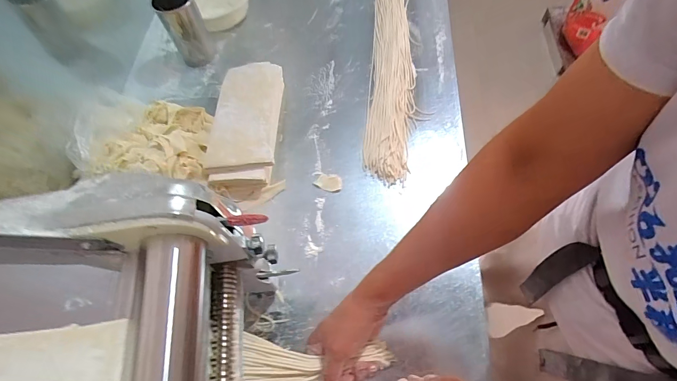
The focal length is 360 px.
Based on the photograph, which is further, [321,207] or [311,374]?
[321,207]

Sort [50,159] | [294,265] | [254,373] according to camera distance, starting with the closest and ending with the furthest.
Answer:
[254,373] < [294,265] < [50,159]

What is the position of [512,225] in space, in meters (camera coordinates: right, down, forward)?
(0.190, 0.039, 0.392)

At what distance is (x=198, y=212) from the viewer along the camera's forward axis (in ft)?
1.032

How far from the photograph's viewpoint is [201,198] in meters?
0.324

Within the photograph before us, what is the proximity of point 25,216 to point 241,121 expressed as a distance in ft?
1.510

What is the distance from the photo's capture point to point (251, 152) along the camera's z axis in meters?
0.698

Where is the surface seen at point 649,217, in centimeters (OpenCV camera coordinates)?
(23.1, 2.0, 26.7)

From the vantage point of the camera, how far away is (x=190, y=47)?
0.869 meters

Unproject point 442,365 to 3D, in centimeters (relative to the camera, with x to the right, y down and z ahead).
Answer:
(16.2, 27.3, 56.1)

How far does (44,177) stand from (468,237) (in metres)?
0.789

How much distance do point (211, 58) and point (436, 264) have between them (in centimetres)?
81.2

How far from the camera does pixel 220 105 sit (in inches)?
29.65

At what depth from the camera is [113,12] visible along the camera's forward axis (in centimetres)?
89.2

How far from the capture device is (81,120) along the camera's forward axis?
28.33 inches

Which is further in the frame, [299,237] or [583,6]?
[583,6]

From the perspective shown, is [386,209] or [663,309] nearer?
[663,309]

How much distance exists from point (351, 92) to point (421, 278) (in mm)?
523

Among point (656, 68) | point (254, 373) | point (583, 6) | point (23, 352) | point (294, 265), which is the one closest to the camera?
point (656, 68)

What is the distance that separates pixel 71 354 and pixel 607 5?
7.152 ft

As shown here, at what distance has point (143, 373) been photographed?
0.984ft

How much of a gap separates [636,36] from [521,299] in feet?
1.773

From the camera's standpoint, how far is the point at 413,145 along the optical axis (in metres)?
0.810
